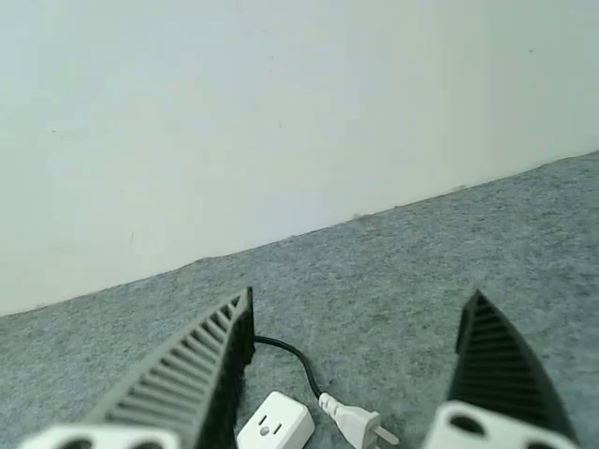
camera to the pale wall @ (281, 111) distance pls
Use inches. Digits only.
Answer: 16.7
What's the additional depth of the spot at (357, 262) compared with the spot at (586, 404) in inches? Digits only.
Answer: 6.9
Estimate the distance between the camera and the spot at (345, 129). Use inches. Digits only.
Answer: 17.2
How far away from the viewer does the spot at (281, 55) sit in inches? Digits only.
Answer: 15.8
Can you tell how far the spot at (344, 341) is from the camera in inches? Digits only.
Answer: 12.5
